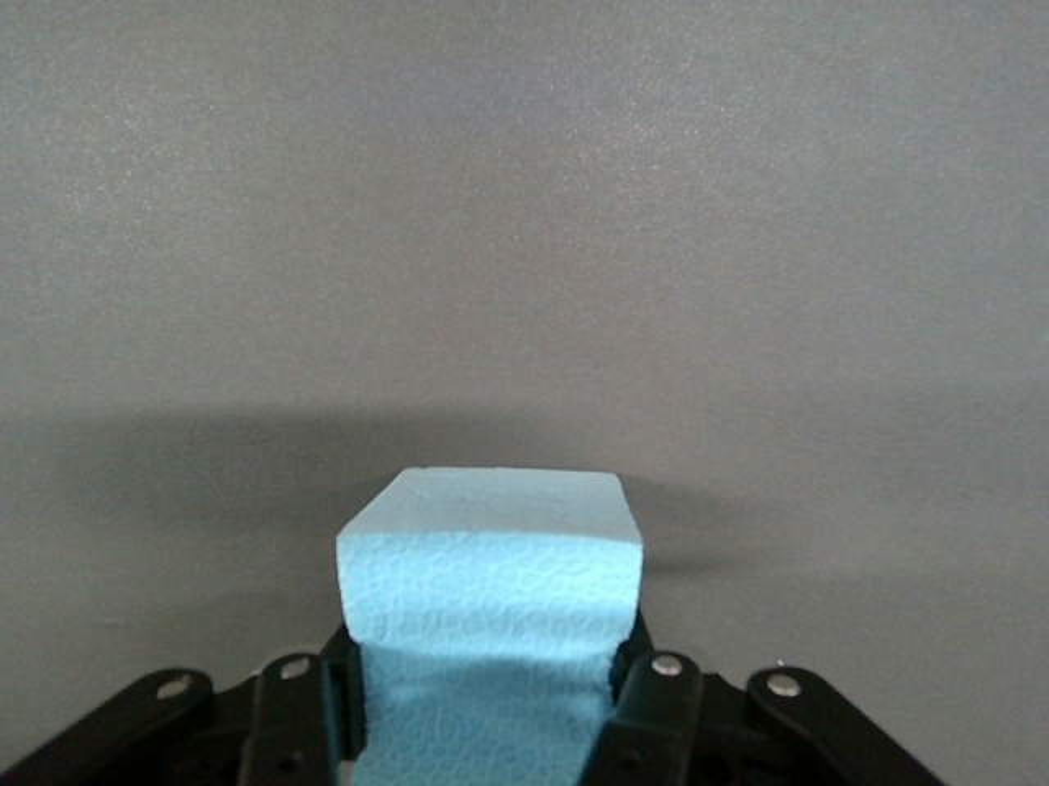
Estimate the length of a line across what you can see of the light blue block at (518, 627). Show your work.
Physical size ≈ 5.7 cm
Opposite edges: (348, 627), (631, 627)
Size in the image = 631 - 348 = 283 px
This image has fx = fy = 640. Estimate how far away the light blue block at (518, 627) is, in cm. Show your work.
Depth = focal length · physical size / size in the image = 640 · 5.7 / 283 = 12.9 cm
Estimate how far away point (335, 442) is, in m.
0.176
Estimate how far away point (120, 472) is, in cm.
17.5
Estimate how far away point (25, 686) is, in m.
0.183
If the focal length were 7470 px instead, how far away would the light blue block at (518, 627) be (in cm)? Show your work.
Depth = focal length · physical size / size in the image = 7470 · 5.7 / 283 = 150.5 cm
